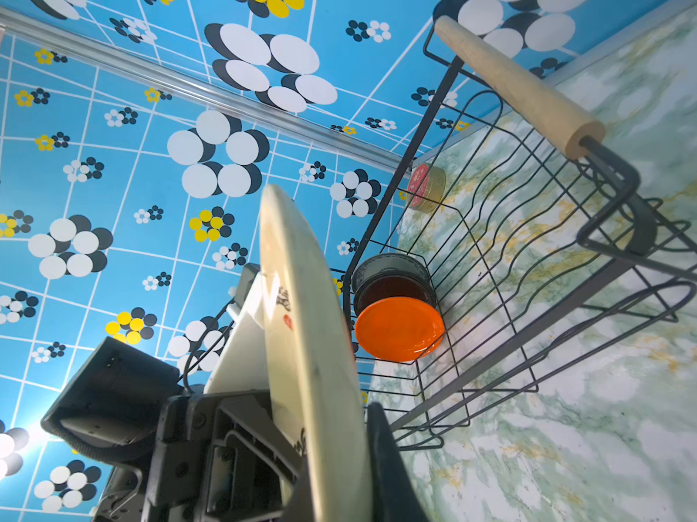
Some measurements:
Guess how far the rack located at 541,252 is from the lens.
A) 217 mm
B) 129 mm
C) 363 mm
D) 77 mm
C
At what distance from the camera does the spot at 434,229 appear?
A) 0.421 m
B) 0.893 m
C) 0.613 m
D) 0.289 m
C
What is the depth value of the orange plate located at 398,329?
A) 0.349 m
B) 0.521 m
B
